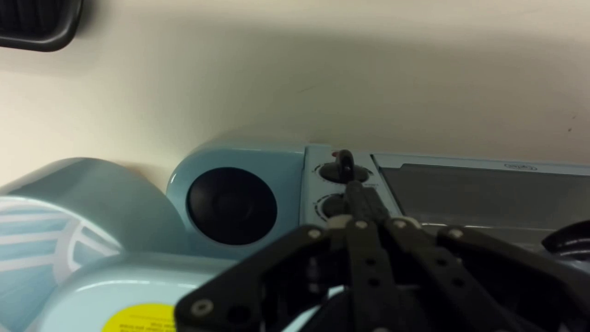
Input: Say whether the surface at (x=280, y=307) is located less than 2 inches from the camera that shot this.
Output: No.
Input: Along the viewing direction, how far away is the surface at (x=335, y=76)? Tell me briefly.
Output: About 12.4 inches from the camera.
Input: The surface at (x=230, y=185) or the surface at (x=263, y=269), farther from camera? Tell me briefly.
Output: I'd go with the surface at (x=230, y=185).
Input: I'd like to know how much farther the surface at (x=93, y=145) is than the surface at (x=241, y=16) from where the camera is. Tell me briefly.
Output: Approximately 2.1 inches.
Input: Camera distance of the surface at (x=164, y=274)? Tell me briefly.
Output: It's roughly 6.0 inches from the lens.
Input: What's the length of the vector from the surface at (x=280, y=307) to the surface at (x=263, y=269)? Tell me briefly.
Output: It comes to 0.6 inches.
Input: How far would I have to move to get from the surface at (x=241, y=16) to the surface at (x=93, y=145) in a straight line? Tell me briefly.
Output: It comes to 8.0 inches.
